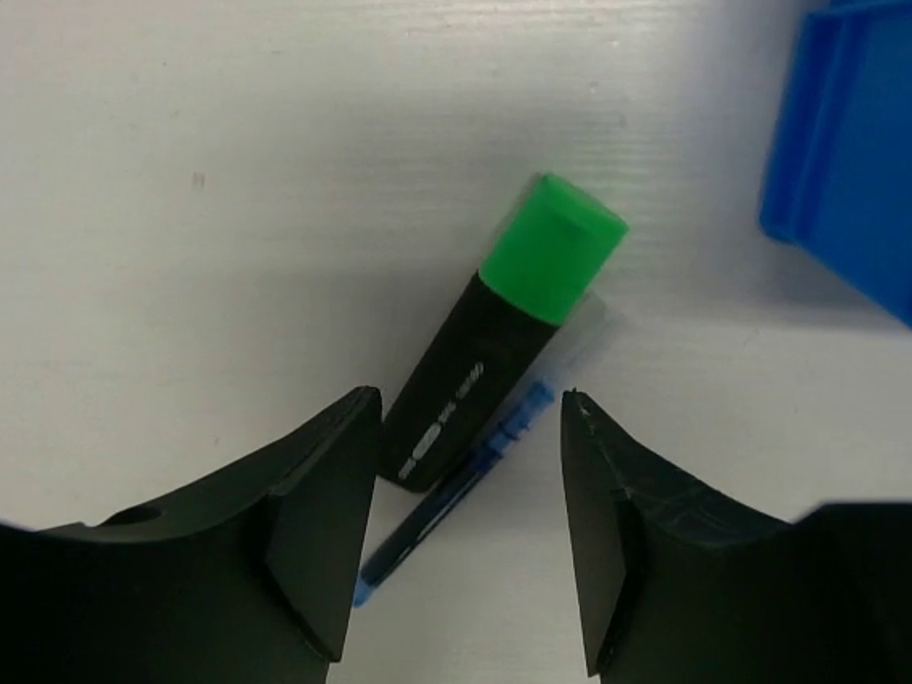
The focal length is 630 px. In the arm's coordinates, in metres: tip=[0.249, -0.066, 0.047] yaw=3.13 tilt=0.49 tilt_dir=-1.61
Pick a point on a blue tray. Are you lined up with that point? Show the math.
Blue tray: at (904, 182)
Spot straight below the gripper: (470, 355)
Offset right in the image ≈ 0.078 m
Offset up in the image ≈ 0.055 m
Image right, in the arm's axes = (cos(yaw), sin(yaw)) = (cos(3.13), sin(3.13)) = (-1.000, 0.012)
Image up, in the arm's axes = (-sin(yaw), cos(yaw)) = (-0.012, -1.000)
Move = offset right · image right + offset up · image up = 0.078 · (-1.000, 0.012) + 0.055 · (-0.012, -1.000) = (-0.079, -0.054) m
Target = tip + move = (0.249, -0.066) + (-0.079, -0.054) = (0.170, -0.120) m
Distance to move = √((-0.079)² + (-0.054)²) = 0.096 m
Lined up (within 0.02 m)? 0.096 ≥ 0.02, so no
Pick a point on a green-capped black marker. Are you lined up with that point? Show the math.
Green-capped black marker: at (506, 307)
Spot straight below the gripper: (470, 355)
Offset right in the image ≈ 0.010 m
Offset up in the image ≈ 0.015 m
Image right, in the arm's axes = (cos(yaw), sin(yaw)) = (cos(3.13), sin(3.13)) = (-1.000, 0.012)
Image up, in the arm's axes = (-sin(yaw), cos(yaw)) = (-0.012, -1.000)
Move = offset right · image right + offset up · image up = 0.010 · (-1.000, 0.012) + 0.015 · (-0.012, -1.000) = (-0.010, -0.015) m
Target = tip + move = (0.249, -0.066) + (-0.010, -0.015) = (0.239, -0.081) m
Distance to move = √((-0.010)² + (-0.015)²) = 0.018 m
Lined up (within 0.02 m)? 0.018 < 0.02, so yes
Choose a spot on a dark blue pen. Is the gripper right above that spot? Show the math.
Dark blue pen: at (456, 495)
Spot straight below the gripper: (470, 355)
Offset right in the image ≈ -0.005 m
Offset up in the image ≈ -0.055 m
Image right, in the arm's axes = (cos(yaw), sin(yaw)) = (cos(3.13), sin(3.13)) = (-1.000, 0.012)
Image up, in the arm's axes = (-sin(yaw), cos(yaw)) = (-0.012, -1.000)
Move = offset right · image right + offset up · image up = -0.005 · (-1.000, 0.012) + (-0.055) · (-0.012, -1.000) = (0.006, 0.055) m
Target = tip + move = (0.249, -0.066) + (0.006, 0.055) = (0.255, -0.011) m
Distance to move = √(0.006² + 0.055²) = 0.055 m
Lined up (within 0.02 m)? 0.055 ≥ 0.02, so no
